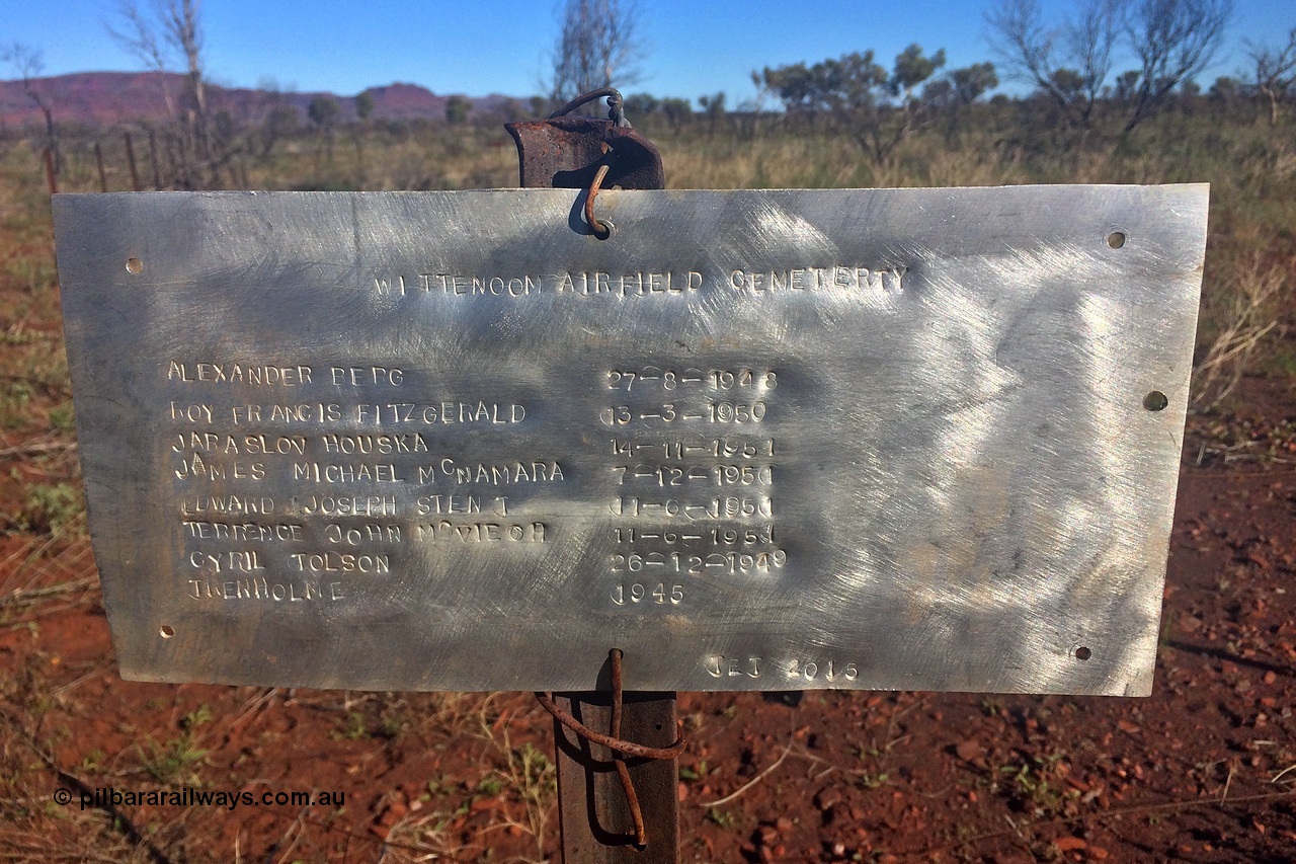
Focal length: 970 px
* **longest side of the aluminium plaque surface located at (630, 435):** 39.0 cm
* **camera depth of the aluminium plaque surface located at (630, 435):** 34.2 cm
